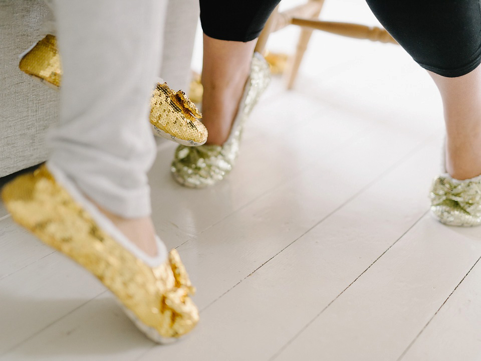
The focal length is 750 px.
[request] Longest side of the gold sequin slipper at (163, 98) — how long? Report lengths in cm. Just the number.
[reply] 23.5
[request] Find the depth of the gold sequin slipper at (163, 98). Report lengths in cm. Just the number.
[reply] 89.0
